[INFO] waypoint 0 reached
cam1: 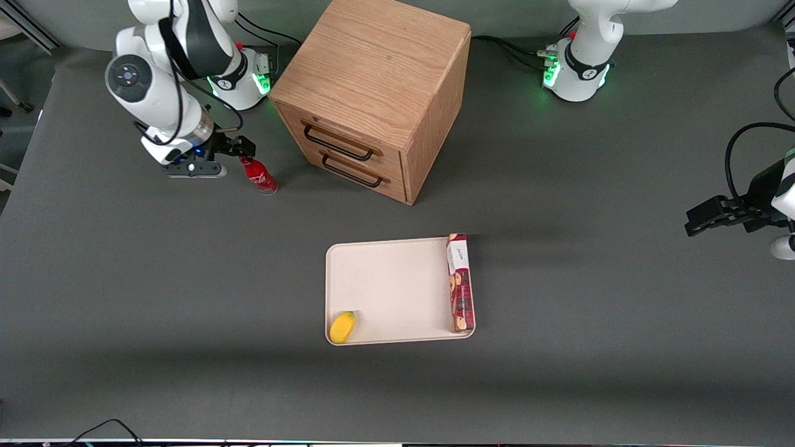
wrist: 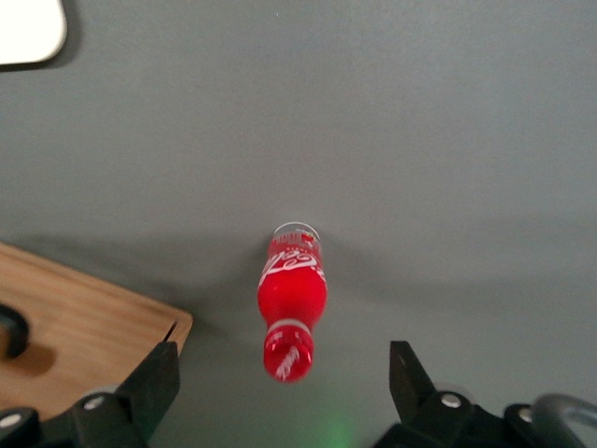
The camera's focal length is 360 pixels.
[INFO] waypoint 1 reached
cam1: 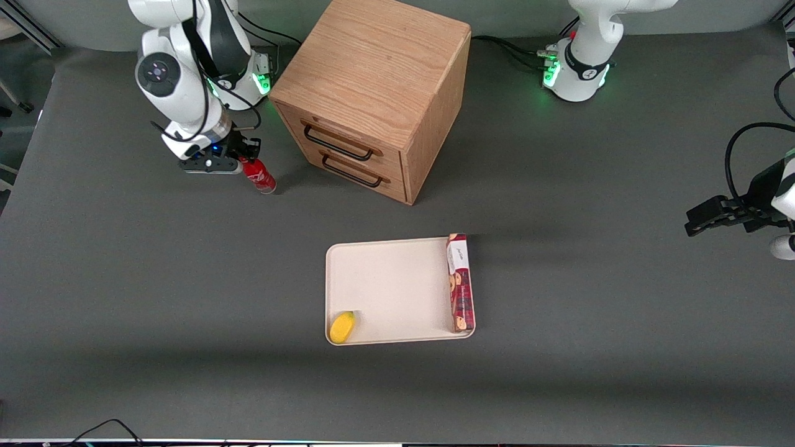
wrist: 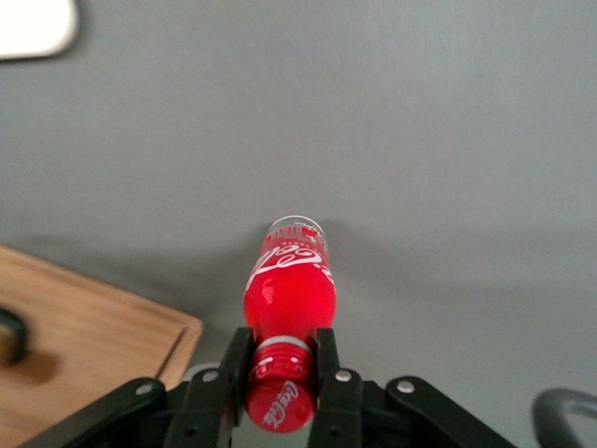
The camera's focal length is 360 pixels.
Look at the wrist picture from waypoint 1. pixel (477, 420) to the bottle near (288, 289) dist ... 0.104 meters.
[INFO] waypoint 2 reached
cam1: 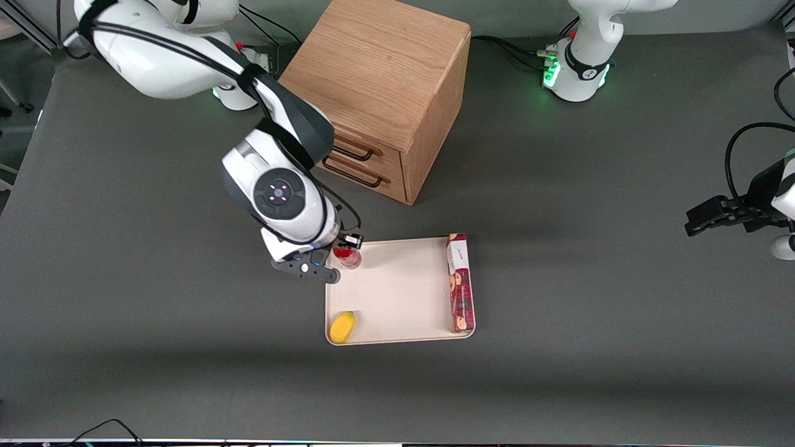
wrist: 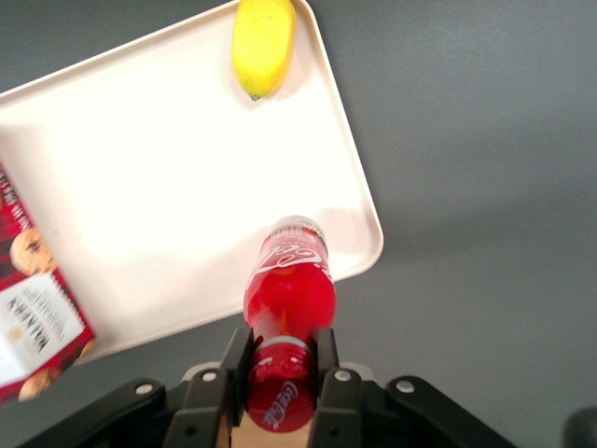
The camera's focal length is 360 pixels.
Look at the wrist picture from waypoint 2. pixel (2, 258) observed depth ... 0.301 meters.
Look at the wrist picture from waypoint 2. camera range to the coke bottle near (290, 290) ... 0.182 meters.
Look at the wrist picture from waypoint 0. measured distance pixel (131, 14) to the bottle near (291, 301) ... 0.278 meters.
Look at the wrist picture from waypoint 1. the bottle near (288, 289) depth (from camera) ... 0.177 meters.
